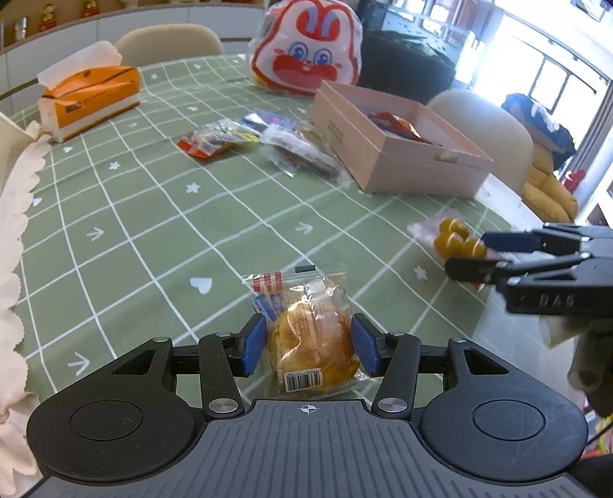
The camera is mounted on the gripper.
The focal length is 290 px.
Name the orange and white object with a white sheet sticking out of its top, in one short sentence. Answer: It is a tissue box.
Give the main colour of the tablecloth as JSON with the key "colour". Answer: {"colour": "green"}
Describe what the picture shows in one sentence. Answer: A black gripper is at a packaged golden bun on a table with a green checked cloth, with a tissue box, other packets and an open pink box further back and another robot gripper on the right.
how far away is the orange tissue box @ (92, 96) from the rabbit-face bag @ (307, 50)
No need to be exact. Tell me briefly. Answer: It comes to 369 millimeters.
